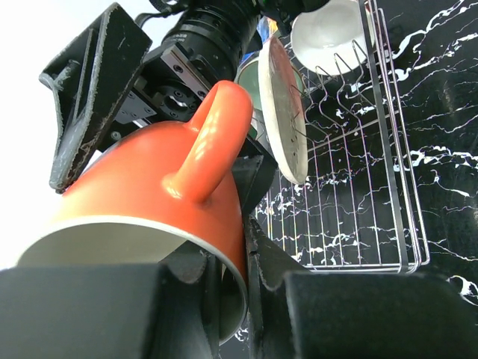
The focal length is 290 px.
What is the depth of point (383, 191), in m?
0.41
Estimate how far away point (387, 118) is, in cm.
41.5
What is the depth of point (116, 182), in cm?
9.4
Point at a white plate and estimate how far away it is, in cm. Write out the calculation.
Pixel: (282, 112)
Endpoints: (270, 38), (294, 183)
Size in pixels = √((294 − 270)² + (183 − 38)²) = 147 px
Actual size ≈ 18.5 cm
Depth = focal length × actual size / size in pixels = 290 × 18.5 / 147 = 36.5 cm
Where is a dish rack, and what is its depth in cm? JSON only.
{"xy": [354, 220], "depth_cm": 43.7}
